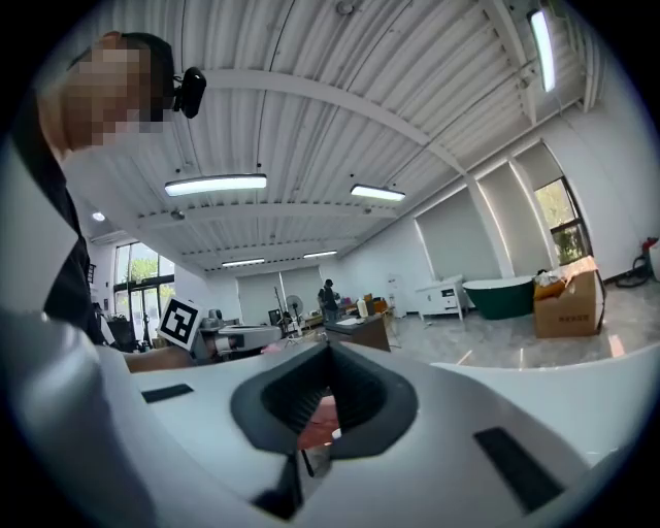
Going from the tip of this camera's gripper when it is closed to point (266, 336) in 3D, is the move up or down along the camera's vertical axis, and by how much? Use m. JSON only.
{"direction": "down", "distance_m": 0.063}

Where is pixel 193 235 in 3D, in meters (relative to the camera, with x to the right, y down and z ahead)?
(-2.981, -0.616, 2.650)

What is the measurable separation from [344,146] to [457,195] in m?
2.792

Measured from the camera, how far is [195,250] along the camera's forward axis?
3230 mm

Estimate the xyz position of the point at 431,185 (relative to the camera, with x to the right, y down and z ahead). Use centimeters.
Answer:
(223.1, -178.6, 293.3)

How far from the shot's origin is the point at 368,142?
5.754 feet

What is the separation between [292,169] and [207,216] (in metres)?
1.562

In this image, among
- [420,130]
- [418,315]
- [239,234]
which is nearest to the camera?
[420,130]

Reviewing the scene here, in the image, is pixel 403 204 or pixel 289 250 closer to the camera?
pixel 403 204

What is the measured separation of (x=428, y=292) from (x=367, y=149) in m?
3.034

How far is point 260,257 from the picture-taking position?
14.698 ft

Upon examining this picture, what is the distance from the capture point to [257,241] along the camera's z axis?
3.812 meters

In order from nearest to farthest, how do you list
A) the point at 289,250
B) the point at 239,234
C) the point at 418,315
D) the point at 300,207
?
the point at 300,207 → the point at 239,234 → the point at 418,315 → the point at 289,250

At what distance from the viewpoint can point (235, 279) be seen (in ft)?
15.648

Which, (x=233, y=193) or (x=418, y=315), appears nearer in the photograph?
(x=233, y=193)

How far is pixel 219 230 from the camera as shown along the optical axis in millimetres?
2806

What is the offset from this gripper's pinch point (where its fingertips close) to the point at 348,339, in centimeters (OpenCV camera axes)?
(18.5, 81.3, 156.7)

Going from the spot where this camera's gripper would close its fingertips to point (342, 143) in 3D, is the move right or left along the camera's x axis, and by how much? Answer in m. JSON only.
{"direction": "right", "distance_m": 0.141}

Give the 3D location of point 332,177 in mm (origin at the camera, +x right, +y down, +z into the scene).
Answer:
(2, -1400, 2325)

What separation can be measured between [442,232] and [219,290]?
6.727m

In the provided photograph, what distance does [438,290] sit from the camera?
113.55 inches

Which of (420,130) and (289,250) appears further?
(289,250)

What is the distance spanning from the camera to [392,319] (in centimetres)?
418.9

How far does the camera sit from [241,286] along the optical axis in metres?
4.751

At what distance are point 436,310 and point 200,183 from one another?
446.3 centimetres

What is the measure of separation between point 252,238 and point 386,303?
419.8cm

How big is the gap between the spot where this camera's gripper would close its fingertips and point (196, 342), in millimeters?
210
